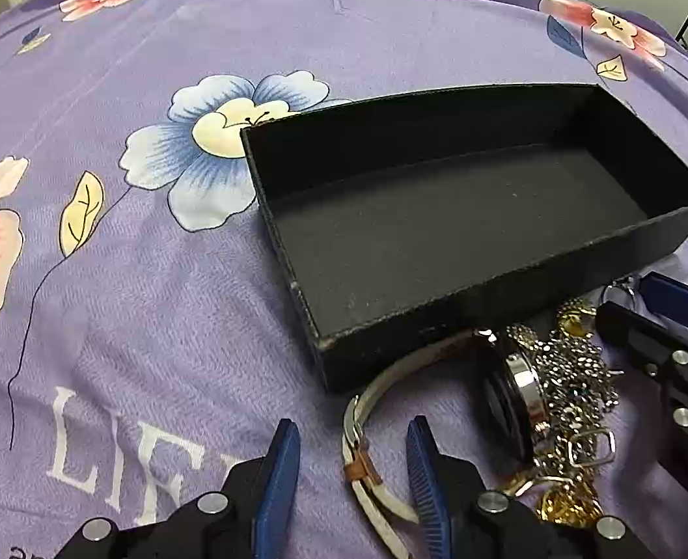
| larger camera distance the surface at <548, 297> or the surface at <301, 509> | the surface at <548, 297> |
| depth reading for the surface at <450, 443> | 11.8 cm |
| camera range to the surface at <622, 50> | 26.0 cm |
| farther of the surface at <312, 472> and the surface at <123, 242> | the surface at <123, 242> |
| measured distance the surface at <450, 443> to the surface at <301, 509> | 5.2 cm |
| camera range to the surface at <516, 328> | 13.1 cm |
